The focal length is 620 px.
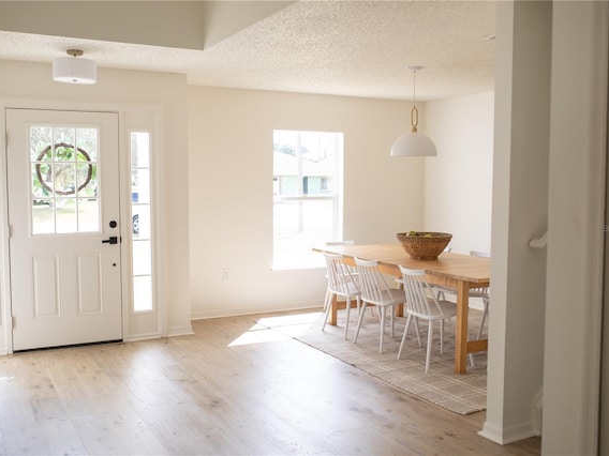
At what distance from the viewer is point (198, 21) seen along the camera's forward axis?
4.80 m

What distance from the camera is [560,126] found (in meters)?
2.58

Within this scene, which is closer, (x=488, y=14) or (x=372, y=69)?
(x=488, y=14)

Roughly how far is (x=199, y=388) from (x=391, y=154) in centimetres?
277

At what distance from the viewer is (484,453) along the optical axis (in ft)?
10.9

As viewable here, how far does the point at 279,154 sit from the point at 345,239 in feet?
4.22

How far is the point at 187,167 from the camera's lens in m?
5.81

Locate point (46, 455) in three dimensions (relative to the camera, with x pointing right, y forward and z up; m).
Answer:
(-1.35, 3.27, -1.20)

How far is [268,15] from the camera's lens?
381 cm

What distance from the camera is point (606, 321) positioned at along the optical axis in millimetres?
2570

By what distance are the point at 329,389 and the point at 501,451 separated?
1329 millimetres

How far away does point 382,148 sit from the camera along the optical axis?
25.0 feet

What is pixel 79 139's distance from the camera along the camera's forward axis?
537cm

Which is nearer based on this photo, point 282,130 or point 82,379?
point 82,379

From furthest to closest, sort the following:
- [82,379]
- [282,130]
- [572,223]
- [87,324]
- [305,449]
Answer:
[282,130]
[87,324]
[82,379]
[305,449]
[572,223]

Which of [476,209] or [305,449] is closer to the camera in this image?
[305,449]

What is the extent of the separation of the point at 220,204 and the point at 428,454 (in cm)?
397

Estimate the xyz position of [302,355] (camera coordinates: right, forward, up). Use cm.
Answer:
(-1, 520, -107)

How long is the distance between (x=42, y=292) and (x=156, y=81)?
2104mm

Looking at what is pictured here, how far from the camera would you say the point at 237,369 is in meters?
4.78

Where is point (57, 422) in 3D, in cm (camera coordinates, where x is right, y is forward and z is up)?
(-148, 373, -117)

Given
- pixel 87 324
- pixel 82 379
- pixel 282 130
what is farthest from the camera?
pixel 282 130

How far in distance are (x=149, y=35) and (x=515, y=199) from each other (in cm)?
288
